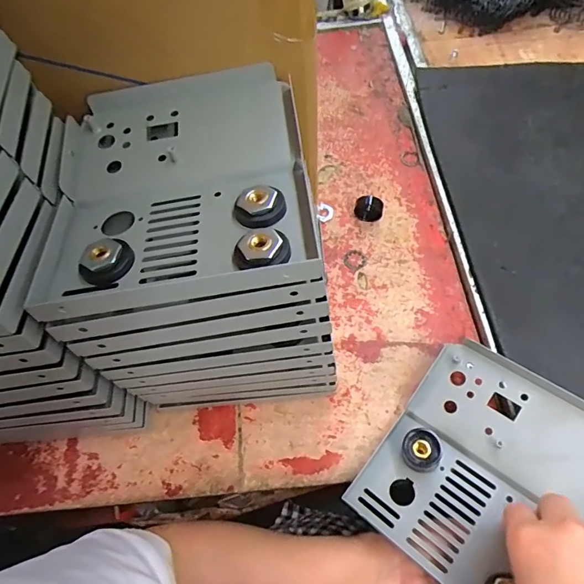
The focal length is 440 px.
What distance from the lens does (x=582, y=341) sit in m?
0.38

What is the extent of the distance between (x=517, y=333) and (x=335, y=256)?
187 millimetres

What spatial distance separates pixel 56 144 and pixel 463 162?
1.337 ft

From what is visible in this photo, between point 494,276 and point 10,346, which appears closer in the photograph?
point 10,346

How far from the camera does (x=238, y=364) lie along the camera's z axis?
0.976ft

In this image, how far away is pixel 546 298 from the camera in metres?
0.41

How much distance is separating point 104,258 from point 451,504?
30.8 centimetres

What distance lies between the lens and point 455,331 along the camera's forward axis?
416 millimetres

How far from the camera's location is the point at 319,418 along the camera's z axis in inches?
15.32

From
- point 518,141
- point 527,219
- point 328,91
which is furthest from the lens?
point 328,91

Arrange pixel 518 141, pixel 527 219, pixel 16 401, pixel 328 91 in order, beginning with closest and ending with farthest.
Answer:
pixel 16 401 → pixel 527 219 → pixel 518 141 → pixel 328 91

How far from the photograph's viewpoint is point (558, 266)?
0.42 metres

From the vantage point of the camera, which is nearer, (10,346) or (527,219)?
(10,346)

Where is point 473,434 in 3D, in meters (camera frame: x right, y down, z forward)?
(0.148, 0.116, 0.355)

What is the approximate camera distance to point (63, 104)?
0.31 meters

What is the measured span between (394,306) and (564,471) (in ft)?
0.62

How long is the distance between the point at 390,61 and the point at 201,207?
46.1 centimetres

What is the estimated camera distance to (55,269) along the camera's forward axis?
0.887 feet

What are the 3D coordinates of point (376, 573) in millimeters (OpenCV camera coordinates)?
(64, 214, 330)

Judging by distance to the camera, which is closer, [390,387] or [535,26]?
[390,387]

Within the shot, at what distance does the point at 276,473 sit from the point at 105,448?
0.519ft

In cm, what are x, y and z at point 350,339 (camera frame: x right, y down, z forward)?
(5.7, 4.6, 41.9)

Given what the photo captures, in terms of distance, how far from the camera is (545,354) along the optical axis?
0.38m
